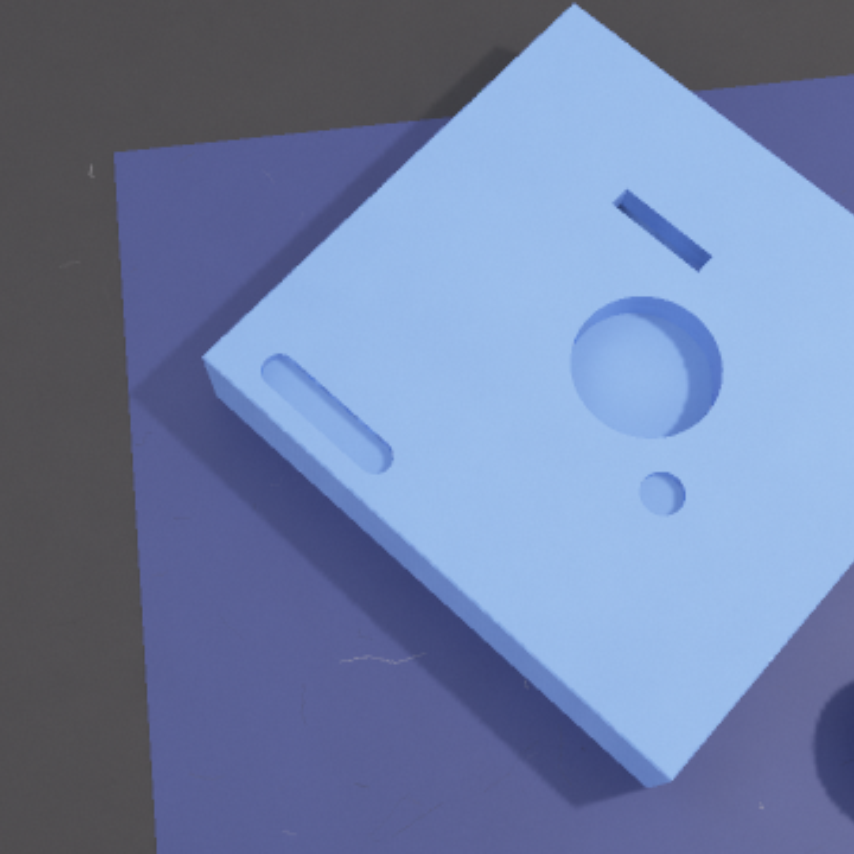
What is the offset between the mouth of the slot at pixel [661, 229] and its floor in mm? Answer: ~8 millimetres
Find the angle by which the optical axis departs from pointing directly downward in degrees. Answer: ~19 degrees
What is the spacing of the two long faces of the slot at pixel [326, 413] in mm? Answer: ~9 millimetres
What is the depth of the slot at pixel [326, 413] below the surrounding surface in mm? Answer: ~3 millimetres
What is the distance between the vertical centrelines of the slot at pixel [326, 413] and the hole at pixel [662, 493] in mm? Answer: ~80 millimetres
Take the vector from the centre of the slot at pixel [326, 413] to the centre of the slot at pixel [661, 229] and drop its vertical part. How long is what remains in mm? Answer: ~95 millimetres
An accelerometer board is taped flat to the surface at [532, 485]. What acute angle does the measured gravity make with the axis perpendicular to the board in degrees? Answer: ~0 degrees
